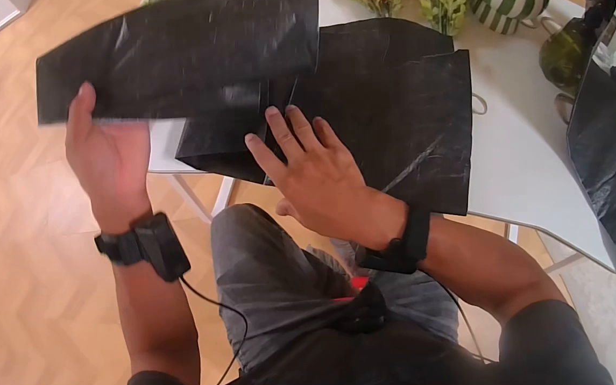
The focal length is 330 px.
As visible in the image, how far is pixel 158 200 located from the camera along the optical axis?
1.099 m

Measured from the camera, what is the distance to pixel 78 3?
5.569ft

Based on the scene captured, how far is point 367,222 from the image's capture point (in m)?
0.321

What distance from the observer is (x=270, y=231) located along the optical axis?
62.2 cm

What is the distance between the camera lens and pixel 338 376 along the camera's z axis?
25.4 centimetres

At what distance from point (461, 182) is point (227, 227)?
40.8cm

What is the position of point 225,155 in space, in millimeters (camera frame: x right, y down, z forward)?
(-108, -48, 425)

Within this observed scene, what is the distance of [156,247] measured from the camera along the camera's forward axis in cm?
26.8

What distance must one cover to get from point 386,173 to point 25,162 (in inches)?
77.81

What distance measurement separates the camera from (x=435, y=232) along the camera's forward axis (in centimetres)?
31.1

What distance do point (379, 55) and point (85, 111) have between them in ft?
1.229

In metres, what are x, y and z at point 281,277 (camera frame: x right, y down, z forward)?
(-0.043, 0.145, 0.552)

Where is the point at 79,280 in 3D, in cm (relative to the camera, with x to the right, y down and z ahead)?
(-99.2, 40.9, 117.0)

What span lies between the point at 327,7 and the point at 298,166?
33.3cm

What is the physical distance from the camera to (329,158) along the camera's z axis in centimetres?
34.7

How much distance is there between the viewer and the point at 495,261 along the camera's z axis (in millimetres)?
282
